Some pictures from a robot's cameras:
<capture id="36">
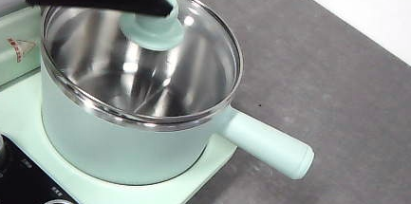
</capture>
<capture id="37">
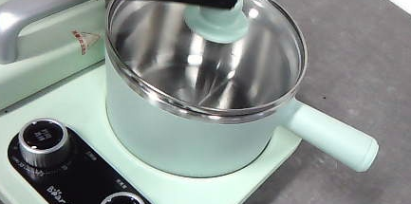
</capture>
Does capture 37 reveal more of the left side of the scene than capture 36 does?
yes
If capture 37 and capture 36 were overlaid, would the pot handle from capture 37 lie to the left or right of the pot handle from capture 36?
right
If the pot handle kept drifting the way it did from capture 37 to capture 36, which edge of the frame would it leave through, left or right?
left
